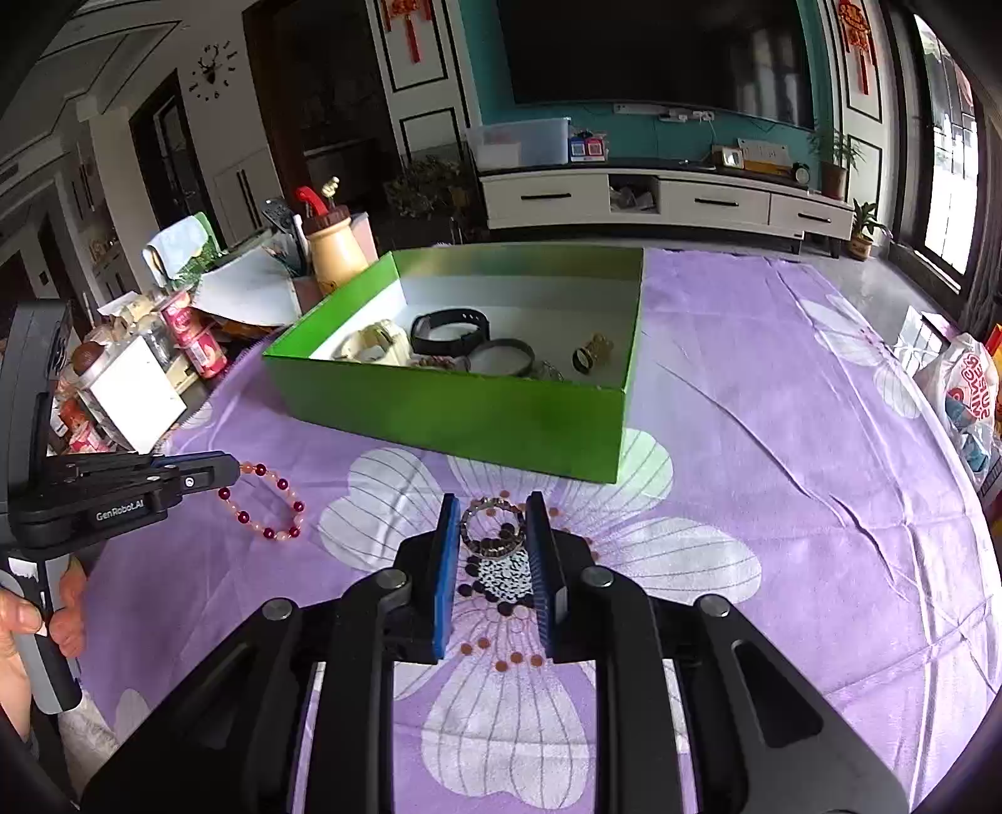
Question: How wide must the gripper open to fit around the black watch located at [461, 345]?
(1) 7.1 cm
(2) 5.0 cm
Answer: (1)

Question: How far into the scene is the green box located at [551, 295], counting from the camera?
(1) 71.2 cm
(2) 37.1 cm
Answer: (2)

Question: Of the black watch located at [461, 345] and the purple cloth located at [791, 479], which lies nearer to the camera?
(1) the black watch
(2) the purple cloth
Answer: (2)

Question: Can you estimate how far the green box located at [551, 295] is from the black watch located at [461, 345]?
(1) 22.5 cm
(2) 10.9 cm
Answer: (2)

